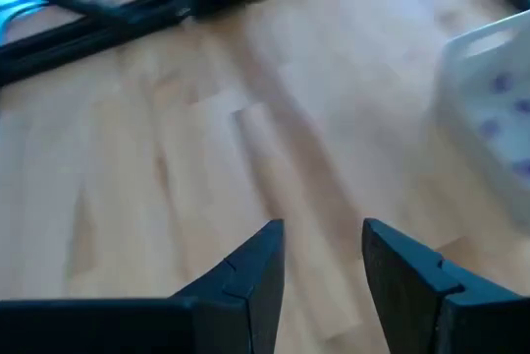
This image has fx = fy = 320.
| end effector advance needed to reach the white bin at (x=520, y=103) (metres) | 0.26 |
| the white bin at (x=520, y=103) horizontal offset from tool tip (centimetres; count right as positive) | +24 |
